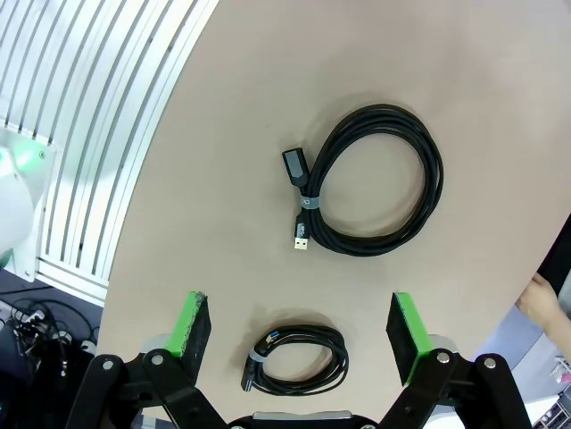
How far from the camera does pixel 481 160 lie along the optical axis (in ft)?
1.042

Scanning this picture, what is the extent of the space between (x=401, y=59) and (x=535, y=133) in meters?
0.229

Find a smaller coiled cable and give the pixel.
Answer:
(299, 360)

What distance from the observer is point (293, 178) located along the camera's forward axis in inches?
10.90

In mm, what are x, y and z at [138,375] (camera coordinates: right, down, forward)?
(-51, 52, 95)

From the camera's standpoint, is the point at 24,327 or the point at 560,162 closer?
the point at 560,162

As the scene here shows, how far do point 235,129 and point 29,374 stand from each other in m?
2.112

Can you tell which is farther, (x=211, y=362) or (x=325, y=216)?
(x=211, y=362)

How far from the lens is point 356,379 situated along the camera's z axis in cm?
44.0

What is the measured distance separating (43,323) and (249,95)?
1.744 m

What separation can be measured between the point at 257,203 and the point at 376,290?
180 millimetres

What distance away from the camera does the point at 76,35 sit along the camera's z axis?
302 millimetres

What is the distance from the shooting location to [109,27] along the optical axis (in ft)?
1.017

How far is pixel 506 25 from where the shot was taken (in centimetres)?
25.0

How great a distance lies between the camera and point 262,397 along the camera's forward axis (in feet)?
1.380

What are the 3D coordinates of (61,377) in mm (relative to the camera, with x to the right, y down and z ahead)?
(-1150, 774, 1221)

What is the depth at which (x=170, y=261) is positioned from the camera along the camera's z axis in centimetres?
30.3

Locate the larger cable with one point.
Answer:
[370, 183]

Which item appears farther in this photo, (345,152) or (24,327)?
(24,327)
